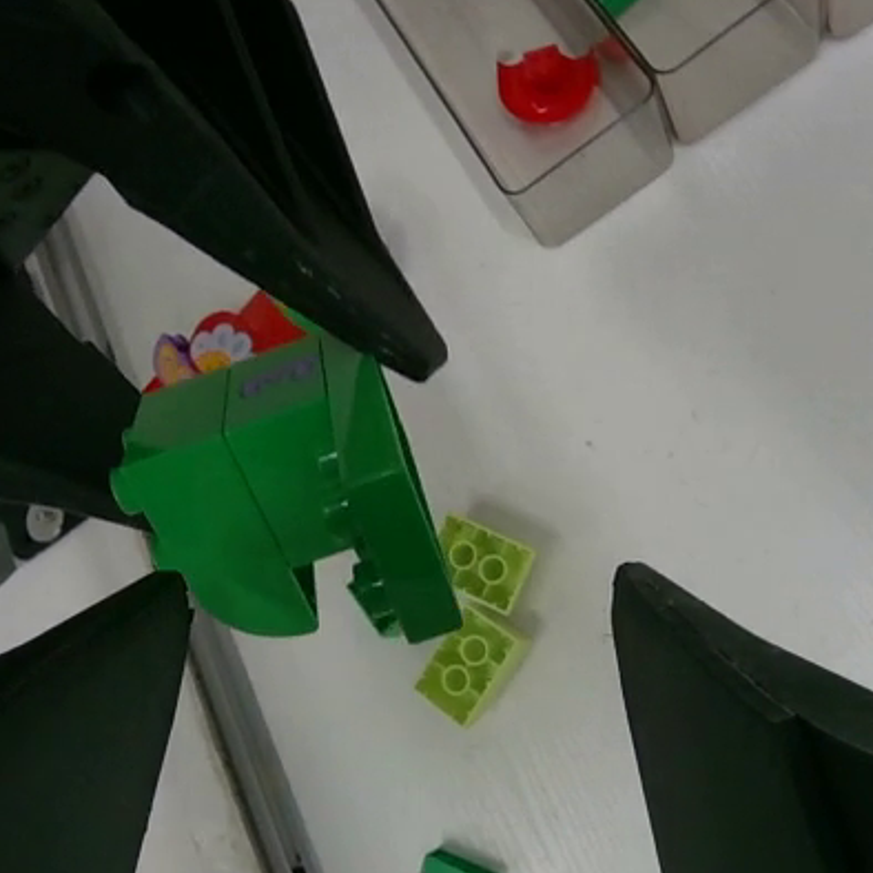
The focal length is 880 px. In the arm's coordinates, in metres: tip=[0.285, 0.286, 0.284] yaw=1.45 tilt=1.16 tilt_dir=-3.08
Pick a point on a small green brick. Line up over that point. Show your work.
Small green brick: pixel (493, 566)
Spot straight below the gripper: (399, 587)
Error right in the image ≈ -0.063 m, ignoring height (the point only appears right of the landing spot because of the viewpoint)
Error up in the image ≈ 0.041 m
Image right, in the arm's axes = (cos(yaw), sin(yaw)) = (cos(1.45), sin(1.45)) = (0.121, 0.993)
Image up, in the arm's axes = (-sin(yaw), cos(yaw)) = (-0.993, 0.121)
Move = error right × image right + error up × image up = -0.063 × (0.121, 0.993) + 0.041 × (-0.993, 0.121) = (-0.048, -0.058) m
Target = tip + move = (0.285, 0.286) + (-0.048, -0.058) = (0.237, 0.228) m
Distance to move = √((-0.048)² + (-0.058)²) = 0.075 m
Lined up before moving (within 0.02 m)? 0.075 ≥ 0.02, so no
